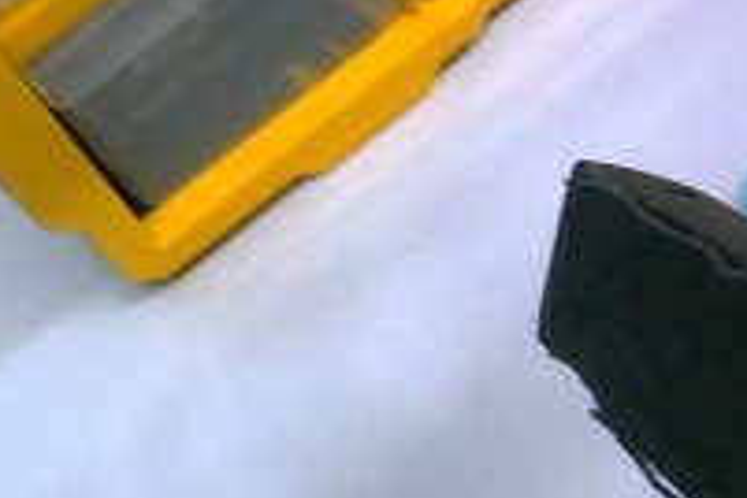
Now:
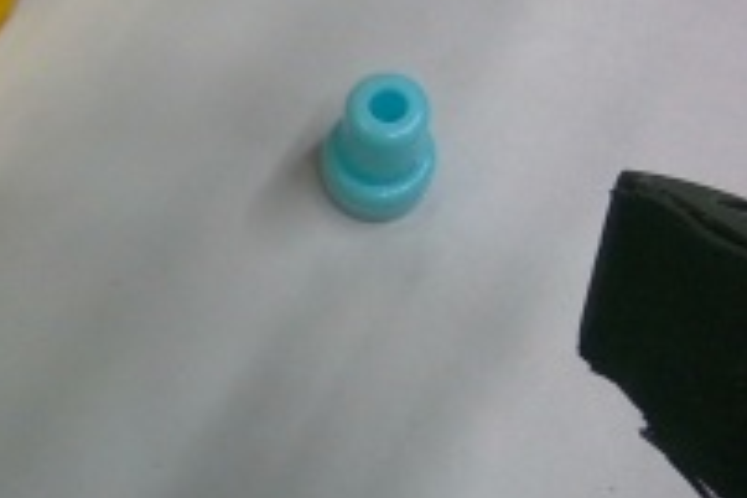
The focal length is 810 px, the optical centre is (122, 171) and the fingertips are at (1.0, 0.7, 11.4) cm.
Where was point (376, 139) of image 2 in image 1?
out of view
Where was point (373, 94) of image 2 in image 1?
out of view
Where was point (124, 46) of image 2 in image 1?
[529, 126]
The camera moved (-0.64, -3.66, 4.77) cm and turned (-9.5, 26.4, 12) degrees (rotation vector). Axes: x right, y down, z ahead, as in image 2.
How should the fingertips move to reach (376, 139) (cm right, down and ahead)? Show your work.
Match in image 1: out of view, so can't triangulate
Depth ≈ 17.1 cm
Right of the camera = (x − centre x) × depth / focal length = (376 − 122) × 17.1 / 810 = 5.4 cm
Down from the camera = (y − centre y) × depth / focal length = (139 − 171) × 17.1 / 810 = -0.7 cm
Offset = (right, down, depth) − fingertips = (5.4, -0.7, 17.1) − (1.0, 0.7, 11.4) = (4.4, -1.4, 5.7) cm
Would the fingertips close on that exact spot? no
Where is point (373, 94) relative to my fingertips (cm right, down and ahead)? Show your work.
Match in image 1: out of view, so can't triangulate
Depth ≈ 17.3 cm
Right of the camera = (x − centre x) × depth / focal length = (373 − 122) × 17.3 / 810 = 5.4 cm
Down from the camera = (y − centre y) × depth / focal length = (94 − 171) × 17.3 / 810 = -1.6 cm
Offset = (right, down, depth) − fingertips = (5.4, -1.6, 17.3) − (1.0, 0.7, 11.4) = (4.4, -2.3, 5.9) cm
Would the fingertips close on that exact spot? no
